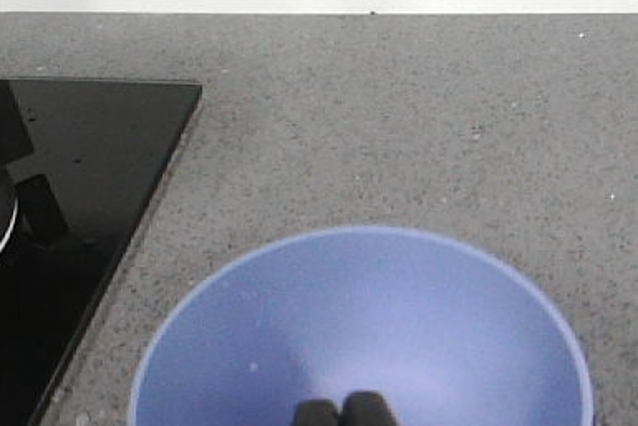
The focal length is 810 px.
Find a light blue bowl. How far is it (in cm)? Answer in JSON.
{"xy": [410, 315], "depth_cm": 33.2}
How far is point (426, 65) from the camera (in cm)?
54.2
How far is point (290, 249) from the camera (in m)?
0.32
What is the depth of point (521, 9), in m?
0.59
